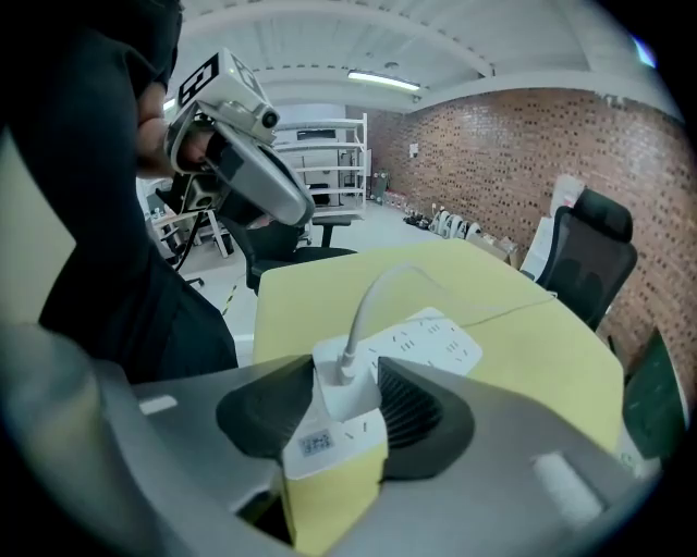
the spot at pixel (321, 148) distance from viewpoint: 2.61 metres
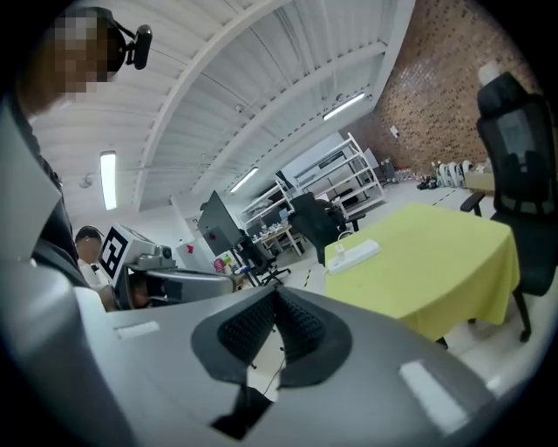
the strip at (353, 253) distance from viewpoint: 0.49 metres
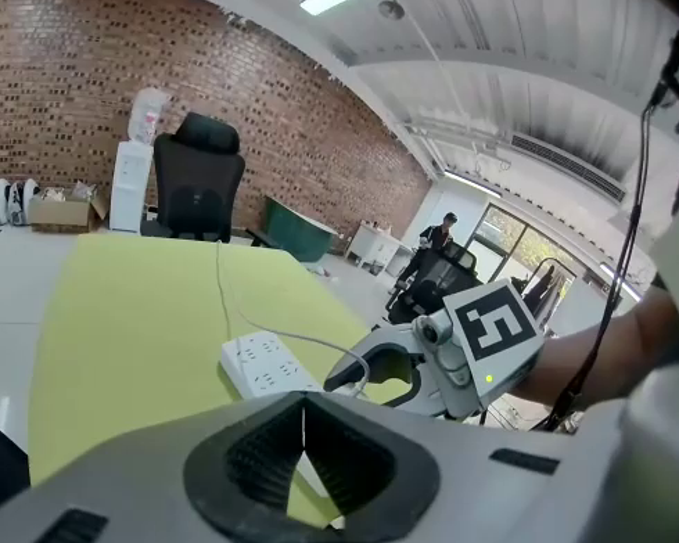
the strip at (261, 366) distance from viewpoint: 0.23 metres
